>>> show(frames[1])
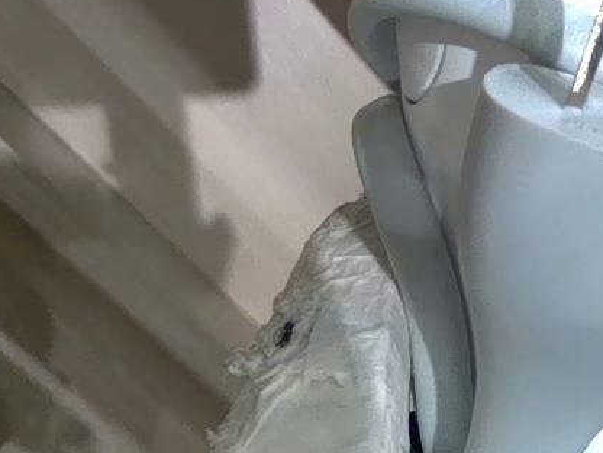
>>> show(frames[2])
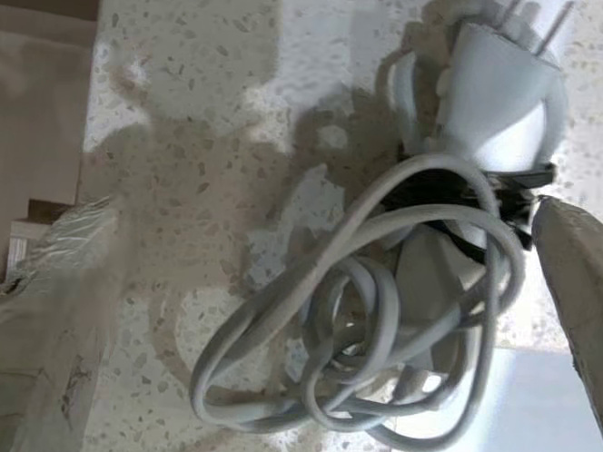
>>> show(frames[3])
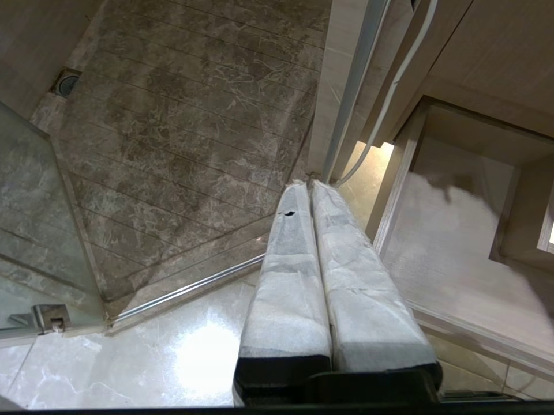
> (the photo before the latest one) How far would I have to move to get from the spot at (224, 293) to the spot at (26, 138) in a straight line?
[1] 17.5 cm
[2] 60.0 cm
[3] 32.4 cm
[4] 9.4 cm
2
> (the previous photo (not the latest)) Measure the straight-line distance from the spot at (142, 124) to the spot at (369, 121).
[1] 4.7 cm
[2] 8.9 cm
2
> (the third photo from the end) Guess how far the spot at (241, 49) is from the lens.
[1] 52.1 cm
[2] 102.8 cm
1
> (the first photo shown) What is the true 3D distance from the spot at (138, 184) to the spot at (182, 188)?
2.2 cm
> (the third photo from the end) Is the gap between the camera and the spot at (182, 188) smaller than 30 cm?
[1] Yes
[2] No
2
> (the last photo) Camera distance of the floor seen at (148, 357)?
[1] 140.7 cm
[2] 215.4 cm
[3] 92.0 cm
3
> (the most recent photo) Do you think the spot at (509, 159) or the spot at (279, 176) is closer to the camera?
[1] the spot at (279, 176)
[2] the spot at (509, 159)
2
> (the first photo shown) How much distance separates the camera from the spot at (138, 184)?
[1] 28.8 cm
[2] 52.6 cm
2
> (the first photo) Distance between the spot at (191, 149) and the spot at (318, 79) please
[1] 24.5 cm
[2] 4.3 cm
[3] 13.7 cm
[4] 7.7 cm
4
